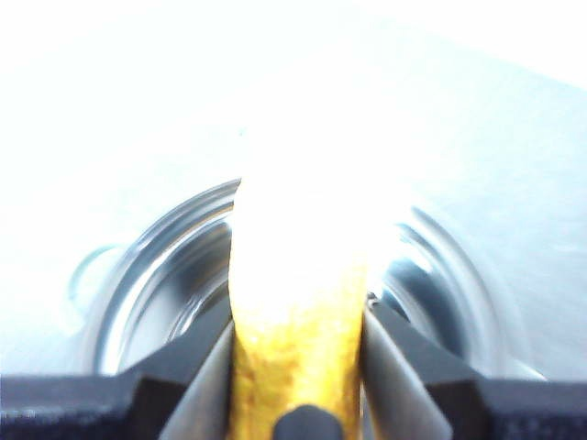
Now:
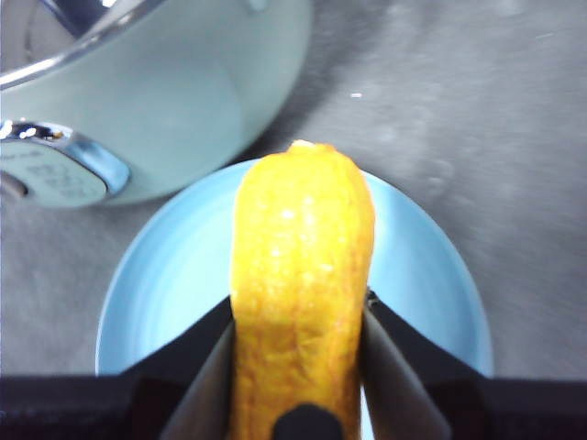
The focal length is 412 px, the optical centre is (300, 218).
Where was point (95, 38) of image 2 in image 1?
out of view
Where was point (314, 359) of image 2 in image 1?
moved
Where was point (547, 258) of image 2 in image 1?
out of view
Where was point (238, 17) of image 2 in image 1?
out of view
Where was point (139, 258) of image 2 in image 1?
out of view
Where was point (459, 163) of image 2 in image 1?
out of view
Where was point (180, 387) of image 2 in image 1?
on the gripper
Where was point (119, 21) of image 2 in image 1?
out of view
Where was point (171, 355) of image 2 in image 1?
on the gripper
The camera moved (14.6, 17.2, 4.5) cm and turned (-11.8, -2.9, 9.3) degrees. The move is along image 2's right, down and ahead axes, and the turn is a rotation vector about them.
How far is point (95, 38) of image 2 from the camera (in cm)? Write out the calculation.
In image 1: out of view, so can't triangulate
Depth: about 15.1 cm
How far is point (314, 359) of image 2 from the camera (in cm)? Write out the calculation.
In image 1: it moved, so can't triangulate
Depth: about 9.7 cm
